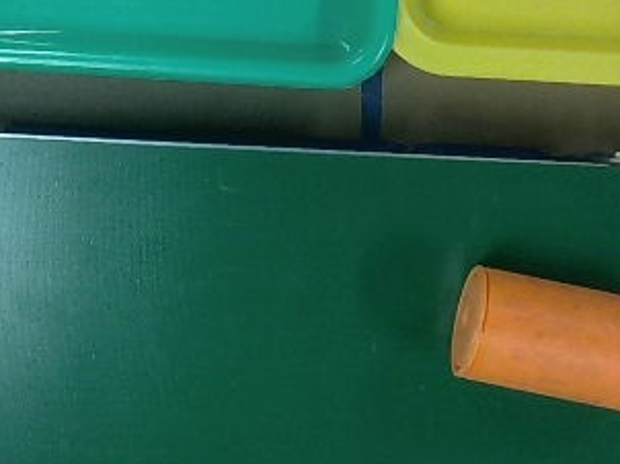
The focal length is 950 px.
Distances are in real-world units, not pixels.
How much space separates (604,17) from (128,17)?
227mm

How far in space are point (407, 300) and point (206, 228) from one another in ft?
0.299

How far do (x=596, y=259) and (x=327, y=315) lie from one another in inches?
4.61

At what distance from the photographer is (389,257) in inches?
16.00

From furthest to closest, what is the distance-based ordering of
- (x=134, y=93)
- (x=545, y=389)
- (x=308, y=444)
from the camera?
(x=134, y=93) > (x=308, y=444) > (x=545, y=389)

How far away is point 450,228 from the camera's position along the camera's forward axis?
40.6cm

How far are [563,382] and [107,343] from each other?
0.191m

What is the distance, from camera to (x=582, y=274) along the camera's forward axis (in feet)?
1.344

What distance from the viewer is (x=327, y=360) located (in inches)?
16.19

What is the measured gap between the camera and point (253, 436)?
41.4cm

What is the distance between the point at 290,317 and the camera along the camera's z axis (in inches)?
16.09

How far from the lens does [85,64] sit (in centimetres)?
42.9

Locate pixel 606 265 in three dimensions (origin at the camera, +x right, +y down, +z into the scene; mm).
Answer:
(126, 14, 409)

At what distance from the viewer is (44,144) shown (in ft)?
1.306

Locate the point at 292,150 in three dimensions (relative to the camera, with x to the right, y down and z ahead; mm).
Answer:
(-7, -34, 399)

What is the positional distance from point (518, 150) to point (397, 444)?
0.155 meters

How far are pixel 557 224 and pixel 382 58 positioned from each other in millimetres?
106

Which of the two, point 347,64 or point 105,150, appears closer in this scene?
point 105,150

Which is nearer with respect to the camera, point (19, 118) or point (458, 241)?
point (458, 241)

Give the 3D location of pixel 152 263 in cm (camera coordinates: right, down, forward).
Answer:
(-6.7, 1.4, 40.5)

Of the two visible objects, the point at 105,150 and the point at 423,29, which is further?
the point at 423,29

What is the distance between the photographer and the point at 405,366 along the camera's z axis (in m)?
0.413

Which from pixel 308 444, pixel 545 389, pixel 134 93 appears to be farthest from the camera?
pixel 134 93
